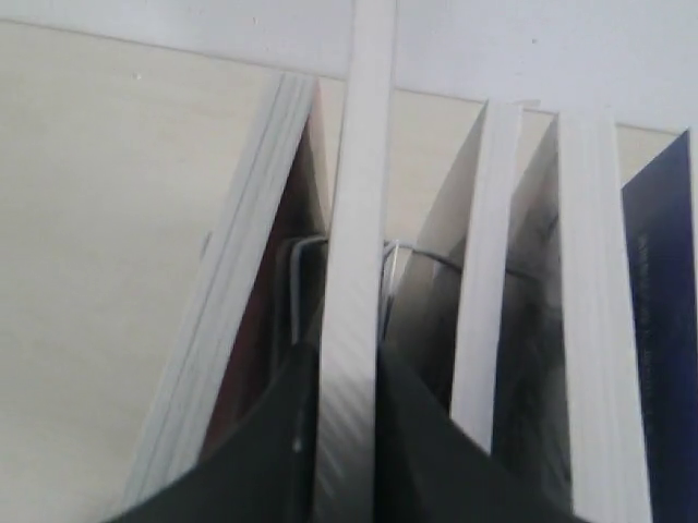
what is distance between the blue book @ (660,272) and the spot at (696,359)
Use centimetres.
Best guess: 3.3 centimetres.

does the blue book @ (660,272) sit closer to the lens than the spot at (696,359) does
No.

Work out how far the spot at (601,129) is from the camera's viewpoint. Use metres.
0.170 metres or so.

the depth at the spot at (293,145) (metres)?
Its depth is about 0.171 metres.

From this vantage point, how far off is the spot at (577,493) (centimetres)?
Roughly 12.0 centimetres from the viewpoint.

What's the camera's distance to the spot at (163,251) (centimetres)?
Maybe 39.1 centimetres.

